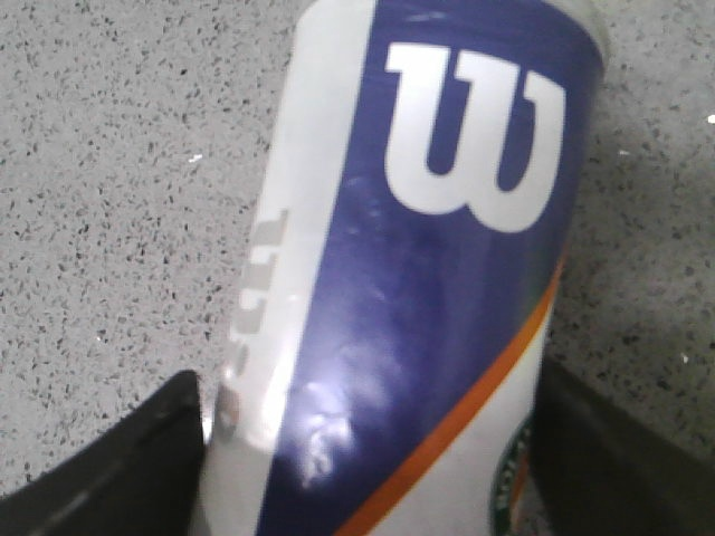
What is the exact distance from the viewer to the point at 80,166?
0.193 meters

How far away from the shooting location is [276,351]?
0.095 m

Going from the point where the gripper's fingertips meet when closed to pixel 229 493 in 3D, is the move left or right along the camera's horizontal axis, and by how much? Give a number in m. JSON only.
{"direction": "left", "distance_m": 0.024}

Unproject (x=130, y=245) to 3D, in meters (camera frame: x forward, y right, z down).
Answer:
(0.185, -0.075, -0.003)

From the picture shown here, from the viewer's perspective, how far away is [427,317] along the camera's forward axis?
0.092m

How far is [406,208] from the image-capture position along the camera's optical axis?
95 millimetres

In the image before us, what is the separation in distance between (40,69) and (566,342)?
204mm

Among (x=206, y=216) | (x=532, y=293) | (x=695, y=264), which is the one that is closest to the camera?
(x=532, y=293)

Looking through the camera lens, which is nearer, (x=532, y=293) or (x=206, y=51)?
(x=532, y=293)

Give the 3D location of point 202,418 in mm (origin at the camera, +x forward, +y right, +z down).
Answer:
(121, -33, 36)

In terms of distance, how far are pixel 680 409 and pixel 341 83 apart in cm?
12.8

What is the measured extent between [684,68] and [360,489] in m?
0.158

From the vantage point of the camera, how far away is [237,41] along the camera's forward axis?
0.193 metres

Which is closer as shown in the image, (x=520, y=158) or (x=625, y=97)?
(x=520, y=158)

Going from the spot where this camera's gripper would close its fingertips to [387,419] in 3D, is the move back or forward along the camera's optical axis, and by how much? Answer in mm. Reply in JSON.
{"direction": "back", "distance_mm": 27}

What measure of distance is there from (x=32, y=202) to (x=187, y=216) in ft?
0.189

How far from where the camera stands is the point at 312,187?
100 millimetres

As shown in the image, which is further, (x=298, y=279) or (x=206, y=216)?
(x=206, y=216)

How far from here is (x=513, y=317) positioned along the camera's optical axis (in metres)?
0.096

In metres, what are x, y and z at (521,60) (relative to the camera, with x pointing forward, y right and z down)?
(0.099, 0.030, -0.035)

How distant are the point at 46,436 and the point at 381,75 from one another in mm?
158

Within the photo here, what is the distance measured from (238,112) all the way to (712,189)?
0.487ft

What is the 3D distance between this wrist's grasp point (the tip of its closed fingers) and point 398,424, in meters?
0.028

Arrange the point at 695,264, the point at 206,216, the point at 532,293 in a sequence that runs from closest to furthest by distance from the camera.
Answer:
the point at 532,293 < the point at 695,264 < the point at 206,216

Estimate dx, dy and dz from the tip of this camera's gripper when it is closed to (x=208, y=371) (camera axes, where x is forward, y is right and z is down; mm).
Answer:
(57, -49, 5)

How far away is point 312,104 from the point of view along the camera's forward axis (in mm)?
104

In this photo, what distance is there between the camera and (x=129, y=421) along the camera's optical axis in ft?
0.301
